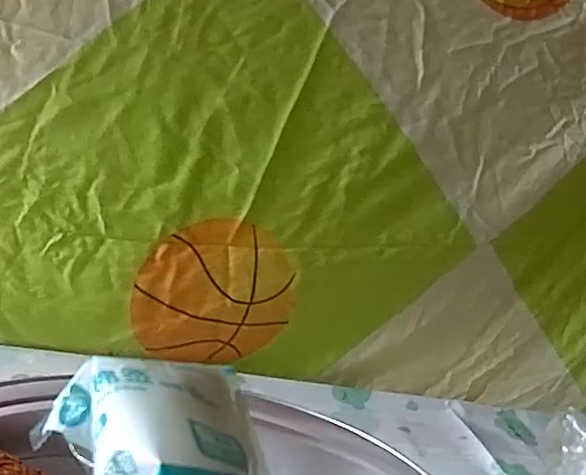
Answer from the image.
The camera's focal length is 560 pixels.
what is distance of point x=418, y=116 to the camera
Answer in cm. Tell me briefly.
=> Looks like 48.9 cm.
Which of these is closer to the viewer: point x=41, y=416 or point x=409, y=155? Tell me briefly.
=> Point x=41, y=416 is in front.
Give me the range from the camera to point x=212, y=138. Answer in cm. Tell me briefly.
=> That's 46.2 cm.
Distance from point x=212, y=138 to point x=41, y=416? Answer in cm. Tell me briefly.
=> Around 27.1 cm.
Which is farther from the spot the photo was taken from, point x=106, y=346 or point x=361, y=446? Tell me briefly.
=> Point x=106, y=346 is the more distant one.
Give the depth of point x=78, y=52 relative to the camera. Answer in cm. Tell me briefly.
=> About 43.5 cm.
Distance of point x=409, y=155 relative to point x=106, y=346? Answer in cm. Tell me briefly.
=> 32.5 cm or so.
